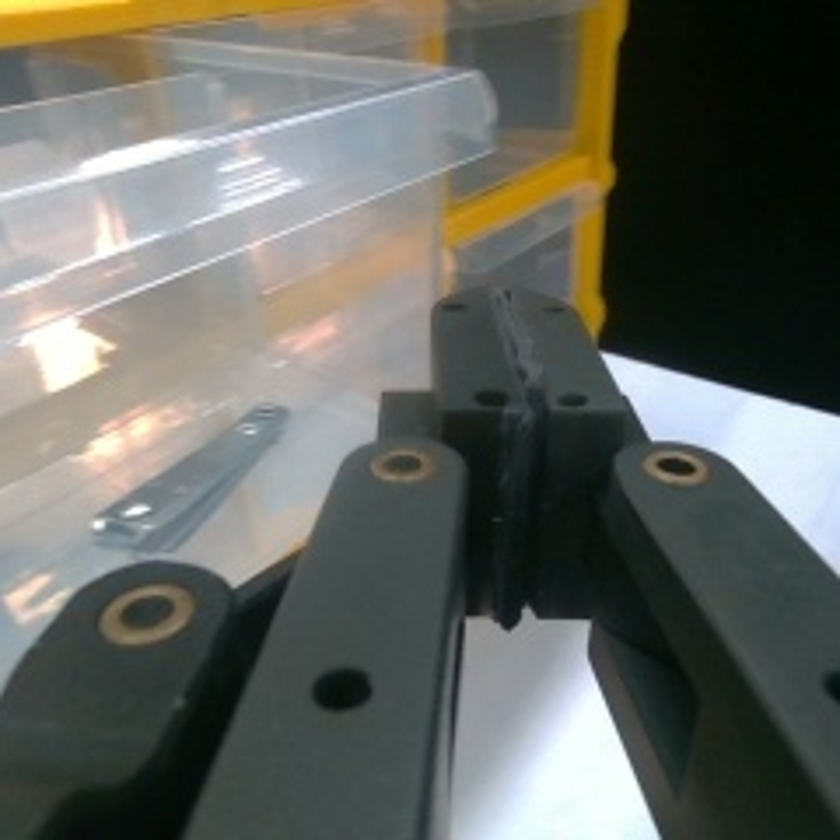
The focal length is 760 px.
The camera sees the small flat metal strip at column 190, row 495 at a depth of 244 millimeters.
